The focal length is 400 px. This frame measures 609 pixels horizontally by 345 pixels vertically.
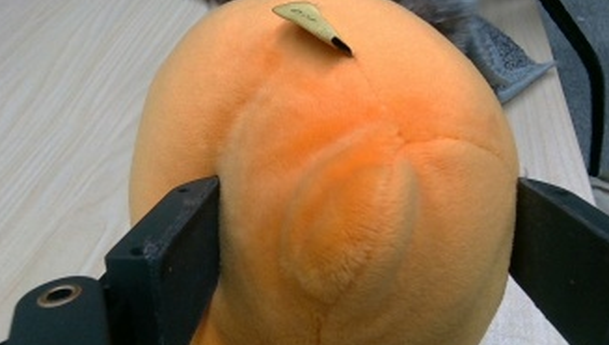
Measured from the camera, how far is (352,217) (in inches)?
2.70

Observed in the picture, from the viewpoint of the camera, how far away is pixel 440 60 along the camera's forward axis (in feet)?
0.264

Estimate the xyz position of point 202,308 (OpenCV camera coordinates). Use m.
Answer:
(-0.020, 0.026, 0.079)

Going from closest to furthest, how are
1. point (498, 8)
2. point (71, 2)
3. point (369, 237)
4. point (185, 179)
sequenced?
1. point (369, 237)
2. point (185, 179)
3. point (498, 8)
4. point (71, 2)

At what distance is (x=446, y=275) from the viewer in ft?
0.238

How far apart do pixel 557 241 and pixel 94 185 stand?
0.734ft

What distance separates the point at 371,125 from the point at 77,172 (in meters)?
0.215

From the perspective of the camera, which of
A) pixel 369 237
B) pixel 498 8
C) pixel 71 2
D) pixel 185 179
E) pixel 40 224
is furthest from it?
pixel 71 2

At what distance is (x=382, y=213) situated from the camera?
0.223ft

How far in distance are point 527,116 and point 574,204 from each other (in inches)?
5.85

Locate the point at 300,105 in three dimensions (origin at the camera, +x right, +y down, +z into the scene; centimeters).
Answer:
(-0.1, -1.3, 7.9)

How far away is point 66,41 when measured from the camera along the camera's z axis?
0.343 meters

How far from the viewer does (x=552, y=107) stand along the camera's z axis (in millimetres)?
206

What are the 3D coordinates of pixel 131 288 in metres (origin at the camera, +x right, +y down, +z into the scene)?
(-0.026, 0.018, 0.063)

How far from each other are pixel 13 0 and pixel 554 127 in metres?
0.498

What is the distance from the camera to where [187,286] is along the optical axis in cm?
7.2

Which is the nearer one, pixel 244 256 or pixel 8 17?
pixel 244 256

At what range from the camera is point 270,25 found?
0.085m

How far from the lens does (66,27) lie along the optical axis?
0.362 meters

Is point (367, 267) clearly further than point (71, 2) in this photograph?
No

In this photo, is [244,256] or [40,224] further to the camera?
[40,224]

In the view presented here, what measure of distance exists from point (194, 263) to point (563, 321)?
0.231 feet

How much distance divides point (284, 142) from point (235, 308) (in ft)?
0.117
